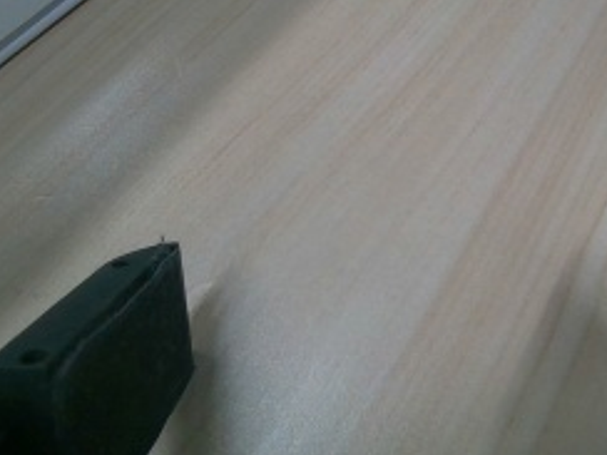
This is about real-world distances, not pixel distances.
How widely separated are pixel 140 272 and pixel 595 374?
3.20 inches

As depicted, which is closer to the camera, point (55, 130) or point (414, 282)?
point (414, 282)

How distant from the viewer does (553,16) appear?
14.1 centimetres

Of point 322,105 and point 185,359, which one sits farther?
point 322,105

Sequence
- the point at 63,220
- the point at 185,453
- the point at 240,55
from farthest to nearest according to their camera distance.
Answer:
the point at 240,55 → the point at 63,220 → the point at 185,453

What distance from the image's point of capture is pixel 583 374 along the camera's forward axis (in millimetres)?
95

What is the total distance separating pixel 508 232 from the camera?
0.362 feet

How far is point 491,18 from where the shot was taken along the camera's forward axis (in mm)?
142

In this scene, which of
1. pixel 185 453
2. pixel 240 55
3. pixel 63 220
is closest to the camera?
pixel 185 453

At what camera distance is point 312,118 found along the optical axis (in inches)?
5.09

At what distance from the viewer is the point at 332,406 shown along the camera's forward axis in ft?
0.32

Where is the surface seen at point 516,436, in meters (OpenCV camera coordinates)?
(0.037, 0.037, 0.091)

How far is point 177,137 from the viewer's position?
0.13 m

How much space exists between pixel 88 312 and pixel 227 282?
0.04 metres

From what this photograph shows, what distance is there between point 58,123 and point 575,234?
0.396 feet

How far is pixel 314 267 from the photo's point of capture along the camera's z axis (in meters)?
0.11

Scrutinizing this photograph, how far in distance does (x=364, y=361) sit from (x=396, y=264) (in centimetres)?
2.1

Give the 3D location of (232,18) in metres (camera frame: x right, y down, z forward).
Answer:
(-0.019, -0.056, 0.148)

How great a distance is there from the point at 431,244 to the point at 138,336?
61mm

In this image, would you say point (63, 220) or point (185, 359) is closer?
point (185, 359)

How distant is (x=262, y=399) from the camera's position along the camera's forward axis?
3.87 inches

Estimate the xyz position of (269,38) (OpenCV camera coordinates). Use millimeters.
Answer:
(-8, -50, 144)

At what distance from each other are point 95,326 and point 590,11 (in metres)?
0.15
